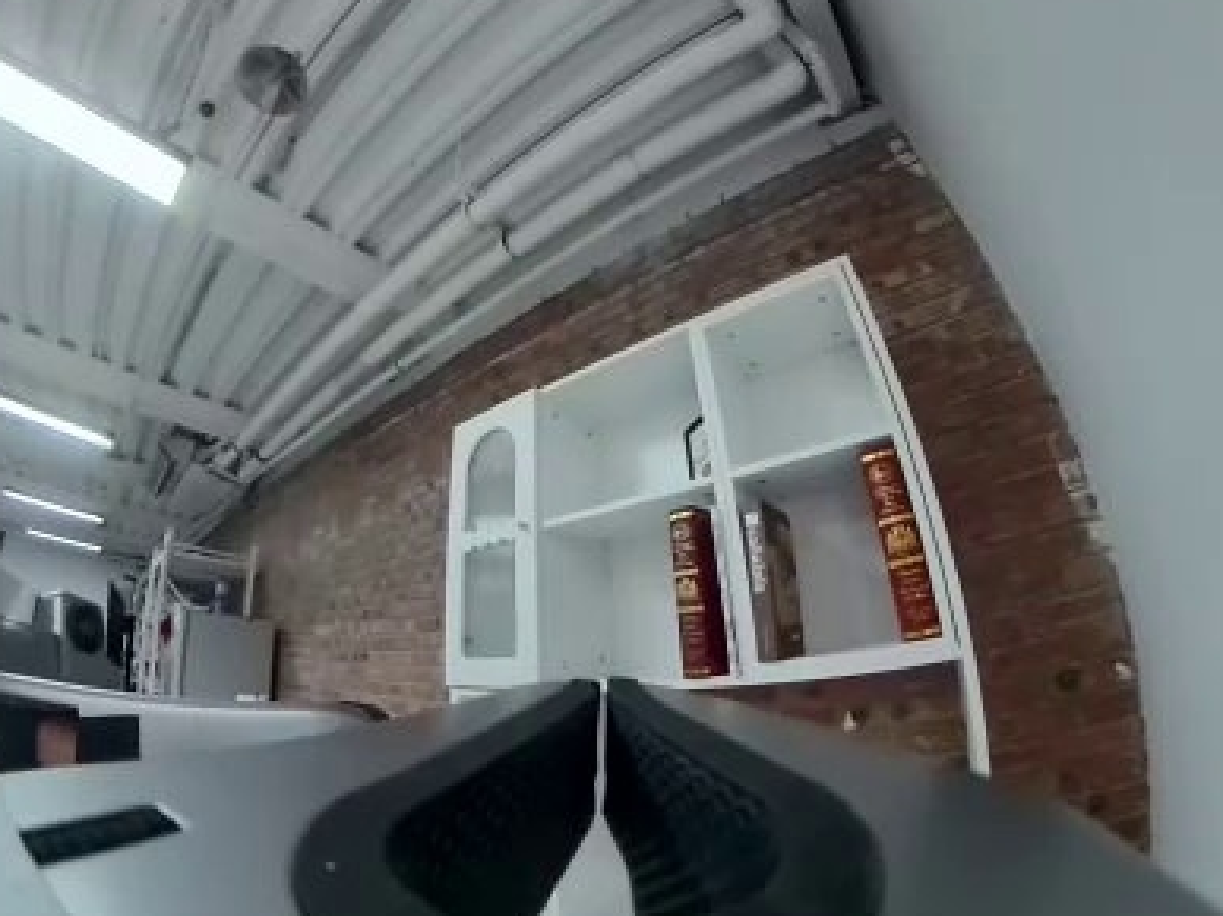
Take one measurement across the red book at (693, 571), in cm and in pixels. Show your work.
Actual size ≈ 26.5 cm
Edges: (686, 510), (707, 677)
Apparent size = √((707 − 686)² + (677 − 510)²) = 168 px
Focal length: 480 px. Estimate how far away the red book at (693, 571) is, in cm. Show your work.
Depth = focal length × actual size / apparent size = 480 × 26.5 / 168 = 75.7 cm
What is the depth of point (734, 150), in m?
1.16
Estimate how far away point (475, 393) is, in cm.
179.3
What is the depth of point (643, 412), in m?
1.18
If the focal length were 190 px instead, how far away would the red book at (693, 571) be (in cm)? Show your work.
Depth = focal length × actual size / apparent size = 190 × 26.5 / 168 = 30.0 cm
